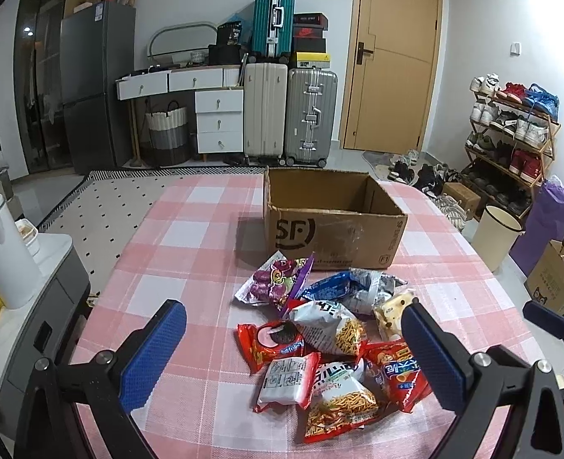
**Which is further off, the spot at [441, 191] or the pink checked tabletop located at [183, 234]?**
The spot at [441, 191]

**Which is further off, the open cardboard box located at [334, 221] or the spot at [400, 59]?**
The spot at [400, 59]

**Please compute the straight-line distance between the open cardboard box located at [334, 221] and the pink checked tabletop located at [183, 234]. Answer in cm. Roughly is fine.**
32 cm

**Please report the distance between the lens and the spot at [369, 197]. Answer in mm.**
578 mm

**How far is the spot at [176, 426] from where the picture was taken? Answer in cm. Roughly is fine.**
23 cm

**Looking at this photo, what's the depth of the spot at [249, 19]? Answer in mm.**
1884 mm

